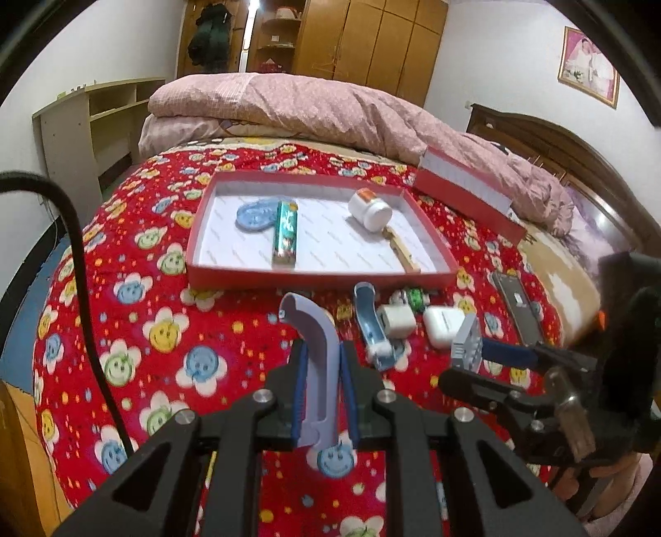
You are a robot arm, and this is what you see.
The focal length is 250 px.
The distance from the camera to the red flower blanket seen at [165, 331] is 7.0 in.
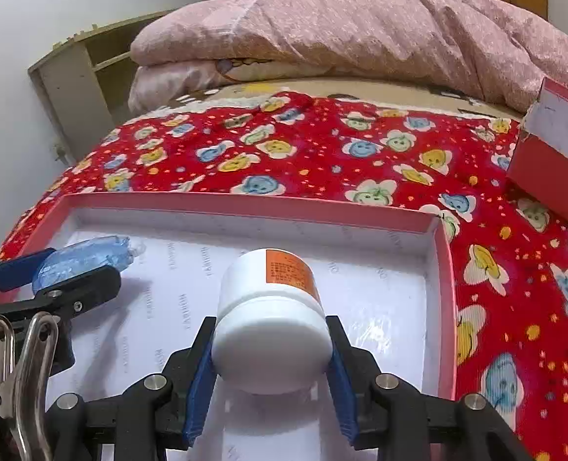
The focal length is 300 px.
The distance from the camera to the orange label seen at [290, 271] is 4.3 in.
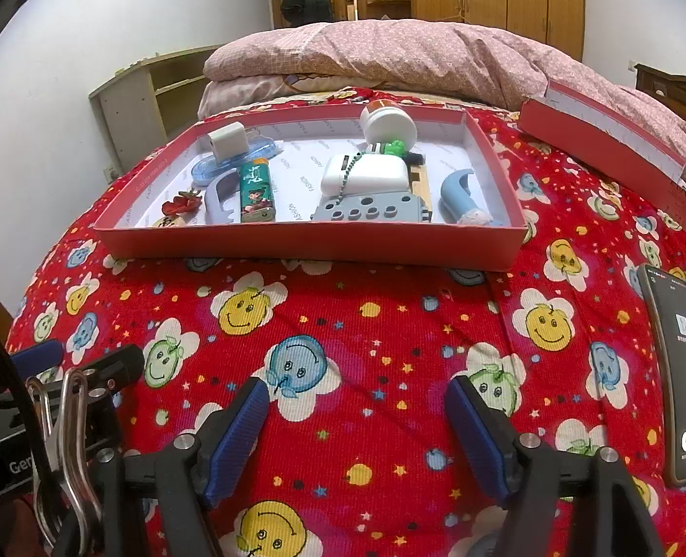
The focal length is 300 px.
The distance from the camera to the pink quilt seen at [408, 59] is 20.8 in.
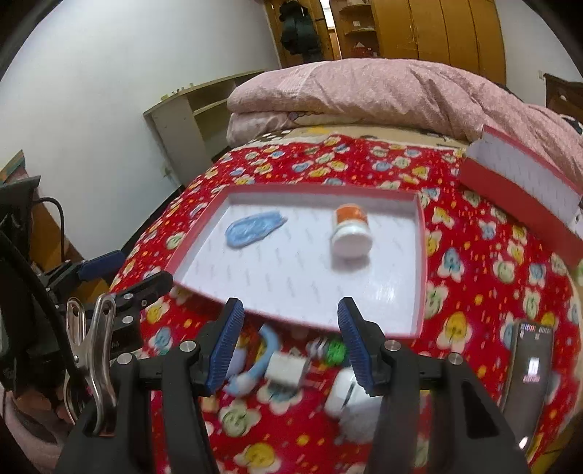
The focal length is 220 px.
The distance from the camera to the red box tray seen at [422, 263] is 7.4 in.
